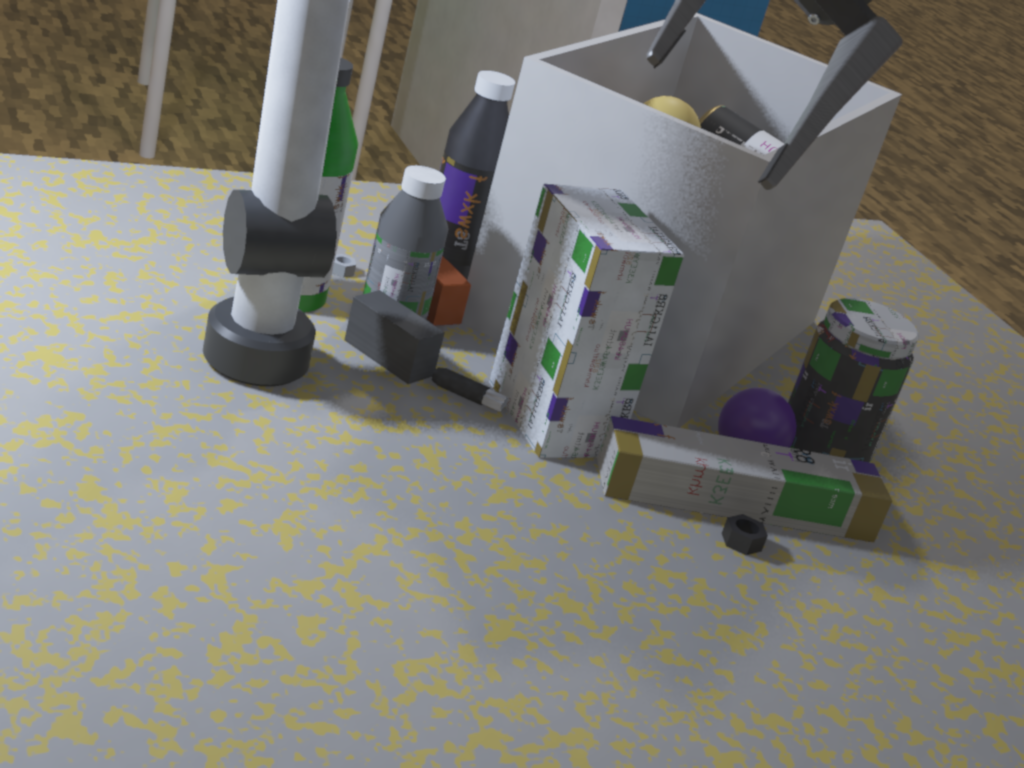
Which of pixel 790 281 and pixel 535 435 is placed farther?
pixel 790 281

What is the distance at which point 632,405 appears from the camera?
1.057 m

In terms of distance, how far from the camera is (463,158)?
121.5 cm

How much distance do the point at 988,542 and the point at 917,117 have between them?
3.487 m

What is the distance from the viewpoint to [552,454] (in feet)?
3.459

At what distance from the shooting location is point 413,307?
1.139 metres

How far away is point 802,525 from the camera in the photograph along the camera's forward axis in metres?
1.052

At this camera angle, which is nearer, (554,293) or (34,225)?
(554,293)

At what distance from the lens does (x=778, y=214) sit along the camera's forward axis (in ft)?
3.641

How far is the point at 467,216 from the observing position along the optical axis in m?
1.236

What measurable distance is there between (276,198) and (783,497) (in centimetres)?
39.7

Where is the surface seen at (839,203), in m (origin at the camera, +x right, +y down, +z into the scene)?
(0.271, -0.150, 1.256)

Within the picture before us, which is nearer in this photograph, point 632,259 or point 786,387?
point 632,259

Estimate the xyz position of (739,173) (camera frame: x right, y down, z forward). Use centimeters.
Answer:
(15.7, -14.5, 104.3)

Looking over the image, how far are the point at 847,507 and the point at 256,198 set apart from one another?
45.3cm

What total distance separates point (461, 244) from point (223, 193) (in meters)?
0.220

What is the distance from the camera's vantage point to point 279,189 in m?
0.990
